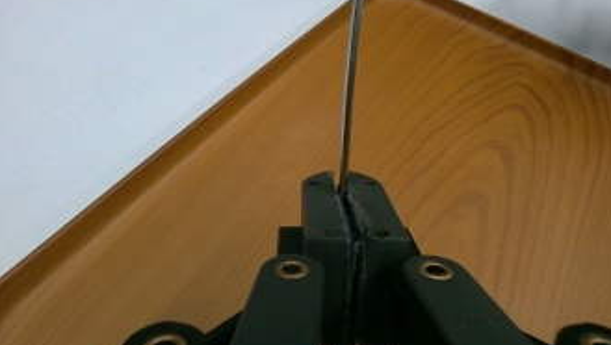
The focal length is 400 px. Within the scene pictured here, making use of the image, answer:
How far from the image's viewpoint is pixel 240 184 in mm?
206

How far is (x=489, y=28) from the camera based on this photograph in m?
0.327

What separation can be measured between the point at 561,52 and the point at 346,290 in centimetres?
32.0

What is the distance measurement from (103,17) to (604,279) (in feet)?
1.114

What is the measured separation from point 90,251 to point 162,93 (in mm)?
107

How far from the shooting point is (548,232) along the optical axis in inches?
8.41

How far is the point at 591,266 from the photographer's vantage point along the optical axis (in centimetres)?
20.5

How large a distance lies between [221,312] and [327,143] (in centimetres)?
11.0

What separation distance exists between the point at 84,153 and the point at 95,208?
4.6 cm

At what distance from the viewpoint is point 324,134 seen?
0.236 meters

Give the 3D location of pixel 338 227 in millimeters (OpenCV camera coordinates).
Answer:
(7, 12, 85)

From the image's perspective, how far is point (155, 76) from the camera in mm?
250

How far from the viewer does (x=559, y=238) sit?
8.37 inches

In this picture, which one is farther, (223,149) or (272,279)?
(223,149)

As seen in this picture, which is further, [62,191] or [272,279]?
[62,191]

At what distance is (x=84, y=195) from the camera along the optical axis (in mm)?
195

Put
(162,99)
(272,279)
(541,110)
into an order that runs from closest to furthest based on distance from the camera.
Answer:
(272,279) < (162,99) < (541,110)

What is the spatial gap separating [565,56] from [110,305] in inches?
13.73

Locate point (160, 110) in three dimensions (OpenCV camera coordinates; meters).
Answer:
(-0.084, -0.036, 0.234)

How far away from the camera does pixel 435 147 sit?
241mm

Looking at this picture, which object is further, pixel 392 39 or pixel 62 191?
pixel 392 39

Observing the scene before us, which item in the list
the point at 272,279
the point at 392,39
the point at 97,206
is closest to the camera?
the point at 272,279

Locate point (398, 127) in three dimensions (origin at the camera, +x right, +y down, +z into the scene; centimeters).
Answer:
(5.7, -2.8, 24.7)
